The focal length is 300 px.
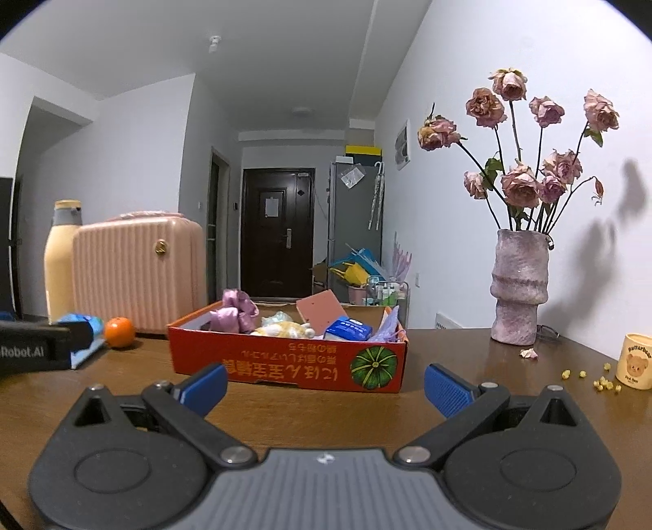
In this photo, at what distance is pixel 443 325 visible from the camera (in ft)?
4.838

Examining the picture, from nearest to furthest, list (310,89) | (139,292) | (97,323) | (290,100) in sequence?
(97,323), (139,292), (310,89), (290,100)

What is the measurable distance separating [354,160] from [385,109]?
687 mm

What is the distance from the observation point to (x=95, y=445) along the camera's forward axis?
46 mm

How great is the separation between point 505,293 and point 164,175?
2.921 metres

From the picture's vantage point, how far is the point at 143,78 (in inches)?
83.10

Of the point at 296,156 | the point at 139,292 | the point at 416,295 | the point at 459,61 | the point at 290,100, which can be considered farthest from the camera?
the point at 296,156

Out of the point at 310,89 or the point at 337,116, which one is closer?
the point at 310,89

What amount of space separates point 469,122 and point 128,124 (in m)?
3.157

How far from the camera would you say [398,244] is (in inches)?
96.06

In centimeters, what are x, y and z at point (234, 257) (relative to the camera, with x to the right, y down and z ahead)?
(-140.7, -56.0, 445.1)

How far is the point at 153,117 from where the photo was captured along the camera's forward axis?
232.0 centimetres

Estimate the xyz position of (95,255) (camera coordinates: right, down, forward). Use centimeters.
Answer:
(-47.8, -8.0, 49.1)

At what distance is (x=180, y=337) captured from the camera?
0.383 metres

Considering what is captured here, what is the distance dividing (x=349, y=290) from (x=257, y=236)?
96.56 inches

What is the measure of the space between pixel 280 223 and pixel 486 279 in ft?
13.293

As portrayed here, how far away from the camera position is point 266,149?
4468 millimetres

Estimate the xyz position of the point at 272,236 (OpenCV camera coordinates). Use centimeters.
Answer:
(-88.4, -92.4, 476.5)

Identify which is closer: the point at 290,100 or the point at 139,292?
the point at 139,292

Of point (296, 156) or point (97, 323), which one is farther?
point (296, 156)

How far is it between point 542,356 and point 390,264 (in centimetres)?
227.6

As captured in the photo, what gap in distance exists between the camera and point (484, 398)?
79 mm

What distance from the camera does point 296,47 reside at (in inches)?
79.16
